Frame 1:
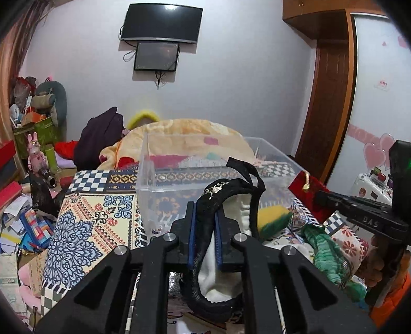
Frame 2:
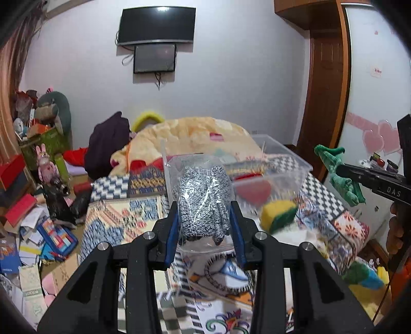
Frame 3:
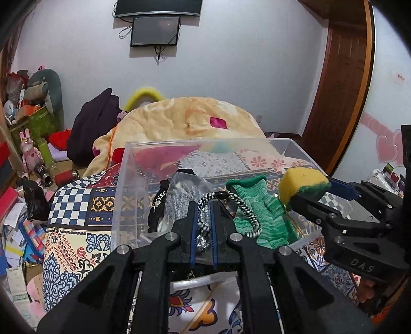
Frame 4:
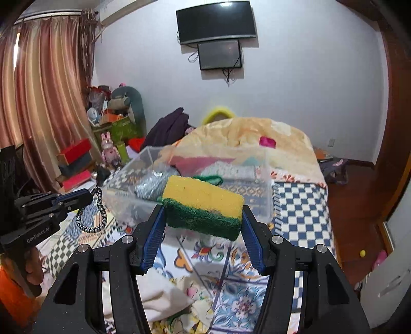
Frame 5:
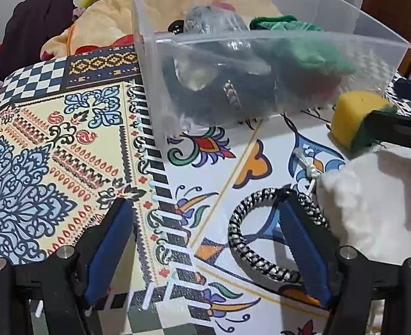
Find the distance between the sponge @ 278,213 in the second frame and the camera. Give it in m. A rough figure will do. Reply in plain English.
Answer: 0.2 meters or so.
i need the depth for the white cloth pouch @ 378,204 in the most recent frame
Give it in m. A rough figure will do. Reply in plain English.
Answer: Close to 0.1 meters.
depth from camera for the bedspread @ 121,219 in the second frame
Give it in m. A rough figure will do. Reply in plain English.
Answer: I'd estimate 0.2 meters.
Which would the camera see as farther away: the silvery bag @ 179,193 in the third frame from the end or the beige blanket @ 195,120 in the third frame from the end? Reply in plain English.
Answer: The beige blanket sits farther back.
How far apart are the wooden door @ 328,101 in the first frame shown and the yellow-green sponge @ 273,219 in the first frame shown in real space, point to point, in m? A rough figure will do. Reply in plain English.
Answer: My estimate is 2.3 meters.
